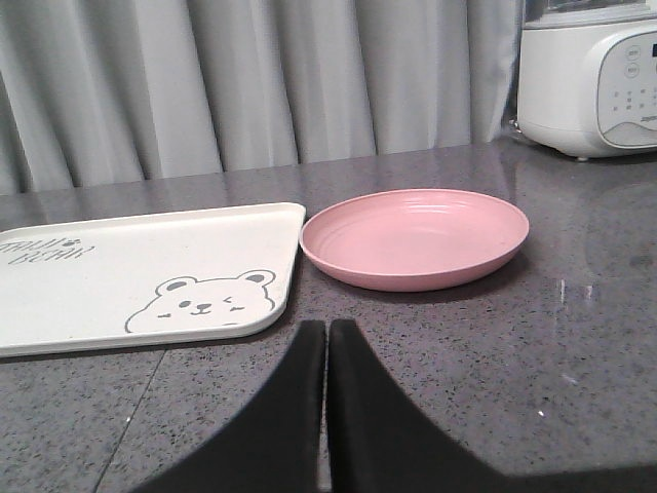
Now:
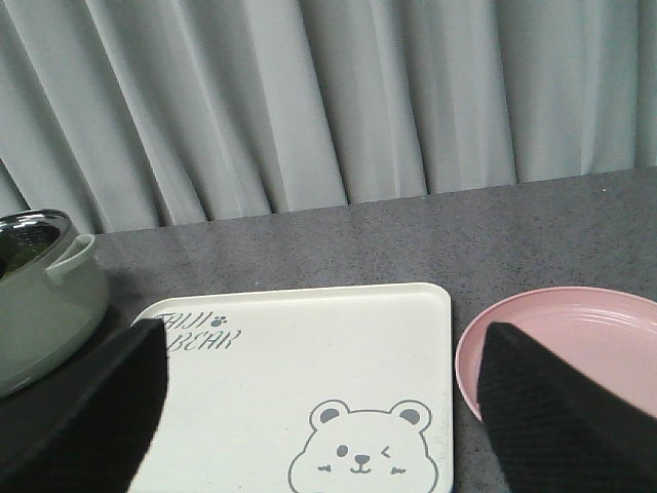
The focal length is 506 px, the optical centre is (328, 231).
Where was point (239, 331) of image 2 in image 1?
[92, 247]
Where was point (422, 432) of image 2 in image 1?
[264, 286]
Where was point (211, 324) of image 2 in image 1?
[63, 244]
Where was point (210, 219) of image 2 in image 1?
[78, 186]
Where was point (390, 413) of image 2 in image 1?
[237, 278]
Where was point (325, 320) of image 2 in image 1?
[185, 234]
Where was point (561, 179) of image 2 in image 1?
[412, 151]
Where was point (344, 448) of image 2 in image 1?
[187, 302]
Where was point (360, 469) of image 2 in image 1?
[200, 312]
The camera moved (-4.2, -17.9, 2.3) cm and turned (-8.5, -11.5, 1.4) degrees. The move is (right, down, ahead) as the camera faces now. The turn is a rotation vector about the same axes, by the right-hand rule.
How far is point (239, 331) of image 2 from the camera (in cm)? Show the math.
In image 1: (92, 247)
Lens distortion: small
Without the rotation = (92, 247) rotated by (8.5, 11.5, -1.4) degrees = (205, 177)
Parallax in y = 177 - 331 = -154 px
Pixels from centre = 177 - 231 = -54 px
Depth = (focal length × move down - pixels from centre × move ahead) / parallax = (506 × (-17.9) - (-54) × 2.3) / (-154) = (-9057.4 - (-124.2)) / (-154) = -8933.2 / (-154) = 58.0 cm
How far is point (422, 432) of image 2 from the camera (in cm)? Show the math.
In image 1: (264, 286)
Lens distortion: small
Without the rotation = (264, 286) rotated by (8.5, 11.5, -1.4) degrees = (367, 211)
Parallax in y = 211 - 432 = -221 px
Pixels from centre = 211 - 231 = -20 px
Depth = (focal length × move down - pixels from centre × move ahead) / parallax = (506 × (-17.9) - (-20) × 2.3) / (-221) = (-9057.4 - (-46)) / (-221) = -9011.4 / (-221) = 40.8 cm
